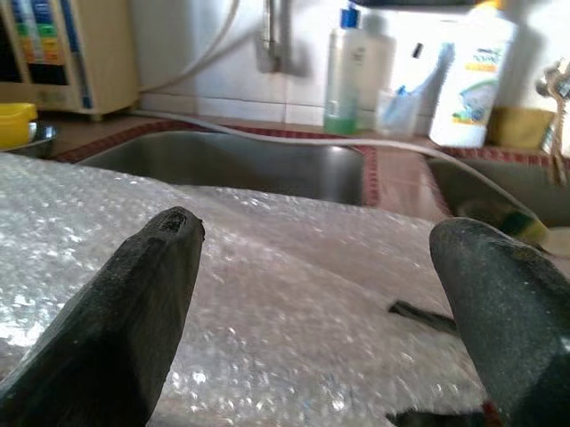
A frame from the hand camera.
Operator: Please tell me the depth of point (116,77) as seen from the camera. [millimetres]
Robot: 647
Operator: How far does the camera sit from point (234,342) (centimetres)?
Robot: 18.8
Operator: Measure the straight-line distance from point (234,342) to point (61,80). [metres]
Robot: 0.610
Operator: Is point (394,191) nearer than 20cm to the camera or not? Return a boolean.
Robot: false
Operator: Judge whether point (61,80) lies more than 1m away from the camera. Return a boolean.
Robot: false
